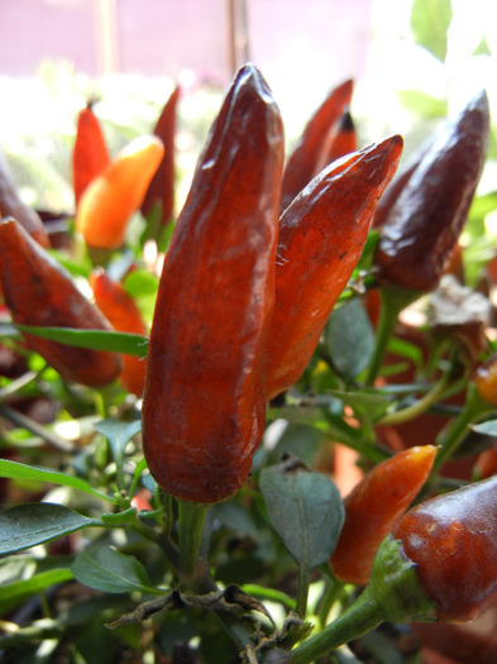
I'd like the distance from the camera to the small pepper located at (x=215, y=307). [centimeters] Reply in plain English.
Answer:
The camera depth at the small pepper located at (x=215, y=307) is 9.0 cm.
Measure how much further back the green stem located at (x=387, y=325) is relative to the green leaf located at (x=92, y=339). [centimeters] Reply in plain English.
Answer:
Subtracting the depth of the green leaf located at (x=92, y=339) from that of the green stem located at (x=387, y=325) gives 3.0 cm.
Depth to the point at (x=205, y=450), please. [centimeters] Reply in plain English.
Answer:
The camera depth at the point at (x=205, y=450) is 9.4 cm.
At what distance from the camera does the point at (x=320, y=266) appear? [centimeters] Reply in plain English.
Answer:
The point at (x=320, y=266) sits 9.7 cm from the camera.
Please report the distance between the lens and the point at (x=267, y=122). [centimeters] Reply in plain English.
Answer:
Measured from the camera, the point at (x=267, y=122) is 8.7 cm away.
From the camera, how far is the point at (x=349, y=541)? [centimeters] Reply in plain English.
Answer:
The point at (x=349, y=541) appears at a camera distance of 11.4 cm.
